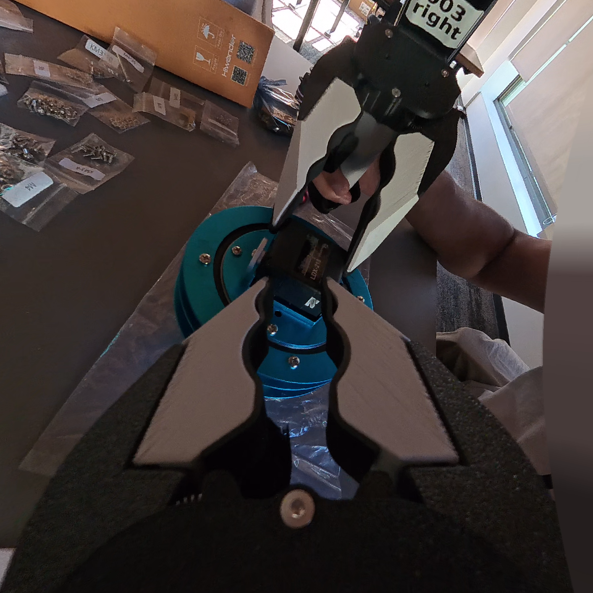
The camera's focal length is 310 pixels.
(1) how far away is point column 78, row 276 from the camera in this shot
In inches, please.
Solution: 8.1 in
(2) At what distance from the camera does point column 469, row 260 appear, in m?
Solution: 0.421 m
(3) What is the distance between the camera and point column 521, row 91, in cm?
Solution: 356.3 cm
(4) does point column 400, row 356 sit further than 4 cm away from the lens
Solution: yes
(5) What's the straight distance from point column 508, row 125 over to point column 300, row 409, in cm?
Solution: 459.7 cm
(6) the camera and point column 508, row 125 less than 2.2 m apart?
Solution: no
